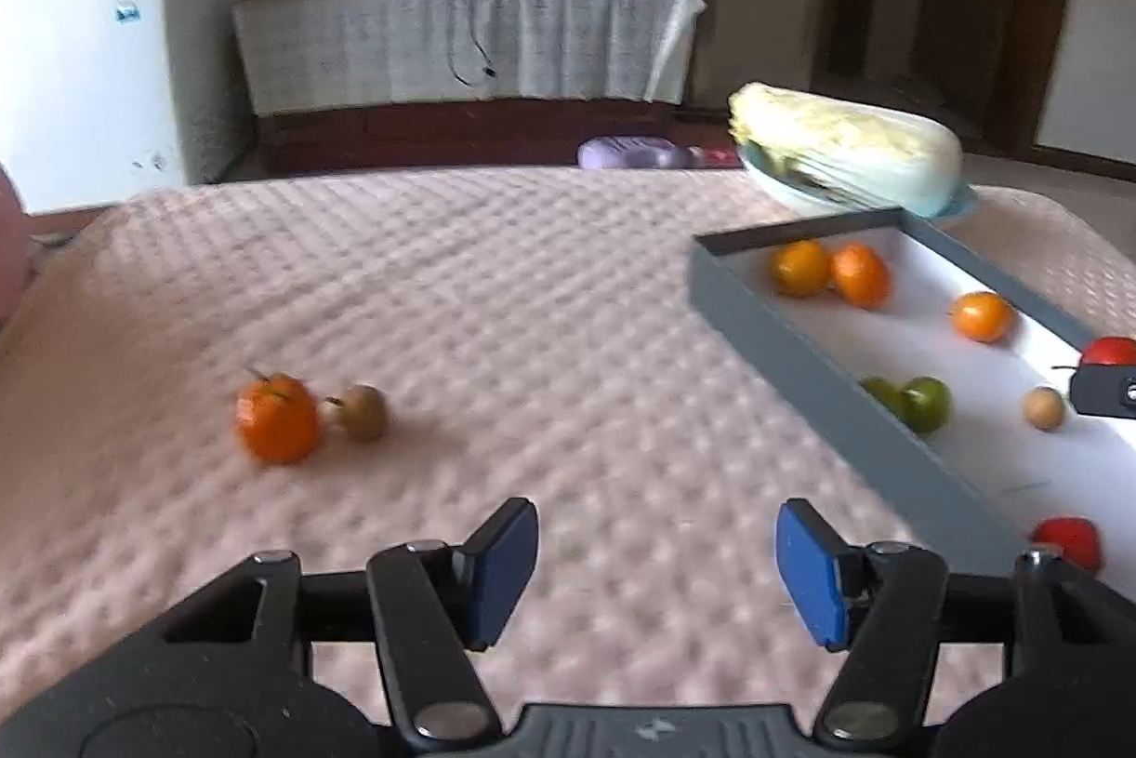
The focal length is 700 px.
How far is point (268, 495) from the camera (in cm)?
25.4
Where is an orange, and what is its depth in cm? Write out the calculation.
Position in the image: (858, 273)
Endpoints: (841, 249), (882, 305)
Span in pixels = sqrt((882 - 841)**2 + (305 - 249)**2) = 69 px
True span ~ 4.1 cm
Distance = focal length * true span / span in pixels = 700 * 4.1 / 69 = 41.6 cm
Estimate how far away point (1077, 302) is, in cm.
46.3
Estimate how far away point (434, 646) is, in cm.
7.4
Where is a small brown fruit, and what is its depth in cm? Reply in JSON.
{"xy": [363, 412], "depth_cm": 28.2}
